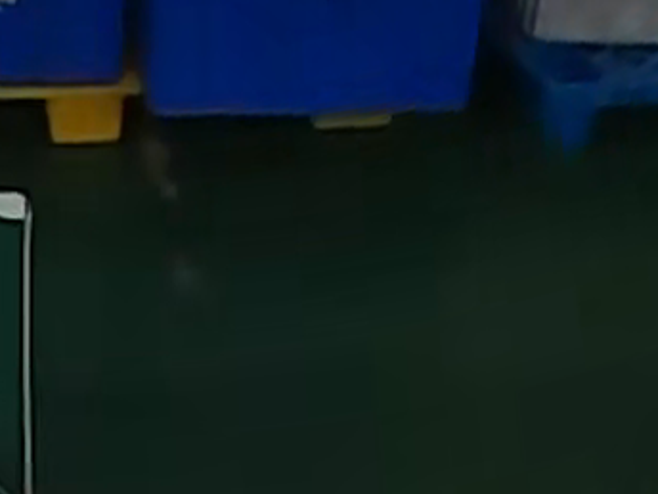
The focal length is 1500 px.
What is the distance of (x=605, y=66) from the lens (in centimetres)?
260.9

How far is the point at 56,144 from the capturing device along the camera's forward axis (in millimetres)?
2410

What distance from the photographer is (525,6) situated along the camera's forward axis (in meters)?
2.63

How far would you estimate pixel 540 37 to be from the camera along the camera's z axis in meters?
2.61

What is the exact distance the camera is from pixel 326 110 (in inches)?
101.80

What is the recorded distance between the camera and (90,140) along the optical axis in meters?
2.44

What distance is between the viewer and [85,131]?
2.45 metres
